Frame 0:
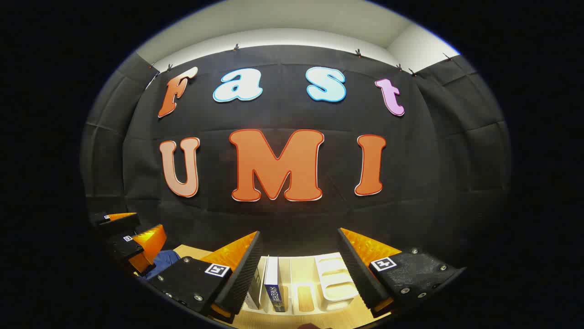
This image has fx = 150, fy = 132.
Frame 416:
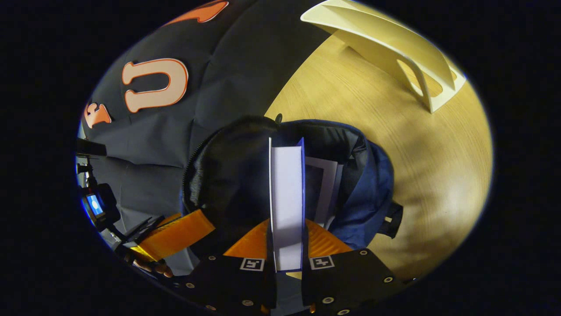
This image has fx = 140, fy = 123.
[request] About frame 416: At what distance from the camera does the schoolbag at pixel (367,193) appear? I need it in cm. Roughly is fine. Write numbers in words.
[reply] seventeen centimetres
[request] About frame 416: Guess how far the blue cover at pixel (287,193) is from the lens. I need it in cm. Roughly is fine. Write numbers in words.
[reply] thirteen centimetres
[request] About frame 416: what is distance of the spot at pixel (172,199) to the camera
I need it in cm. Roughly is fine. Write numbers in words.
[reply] sixty-seven centimetres
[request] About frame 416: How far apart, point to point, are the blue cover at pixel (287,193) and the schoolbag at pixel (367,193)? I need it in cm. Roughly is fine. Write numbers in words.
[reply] thirteen centimetres
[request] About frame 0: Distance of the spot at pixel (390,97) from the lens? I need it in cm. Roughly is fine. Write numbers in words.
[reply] fifty-eight centimetres
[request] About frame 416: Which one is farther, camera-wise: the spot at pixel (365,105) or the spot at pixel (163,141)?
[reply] the spot at pixel (163,141)
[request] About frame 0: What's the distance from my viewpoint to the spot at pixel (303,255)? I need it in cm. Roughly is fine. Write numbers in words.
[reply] sixty-one centimetres
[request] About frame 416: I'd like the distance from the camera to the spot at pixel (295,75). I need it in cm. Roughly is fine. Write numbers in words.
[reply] forty-three centimetres
